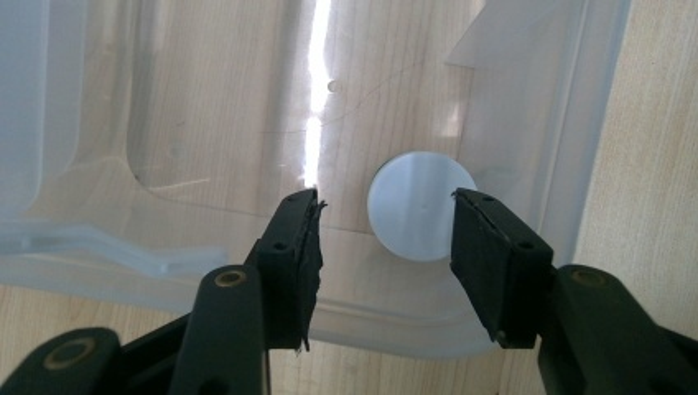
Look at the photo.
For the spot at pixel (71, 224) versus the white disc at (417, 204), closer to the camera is the white disc at (417, 204).
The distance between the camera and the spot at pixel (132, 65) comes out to 18.5 centimetres.
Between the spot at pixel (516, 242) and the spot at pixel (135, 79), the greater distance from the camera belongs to the spot at pixel (135, 79).
